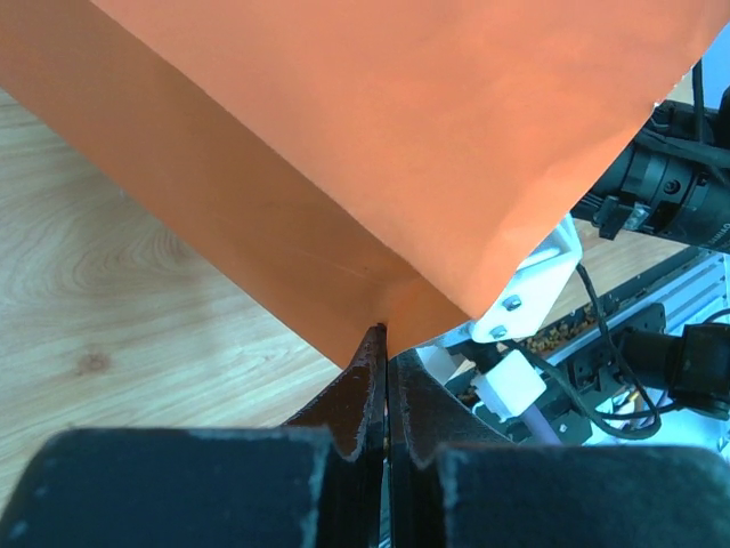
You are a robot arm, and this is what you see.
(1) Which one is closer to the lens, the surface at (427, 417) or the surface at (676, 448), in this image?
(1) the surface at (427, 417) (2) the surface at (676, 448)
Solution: 2
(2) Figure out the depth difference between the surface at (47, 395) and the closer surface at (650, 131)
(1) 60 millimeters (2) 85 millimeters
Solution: 2
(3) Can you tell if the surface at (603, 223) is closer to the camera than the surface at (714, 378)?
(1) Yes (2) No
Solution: 1
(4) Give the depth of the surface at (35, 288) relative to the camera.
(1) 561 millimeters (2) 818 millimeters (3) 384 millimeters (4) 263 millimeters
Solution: 4
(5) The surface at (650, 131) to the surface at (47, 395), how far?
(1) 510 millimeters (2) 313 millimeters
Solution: 2
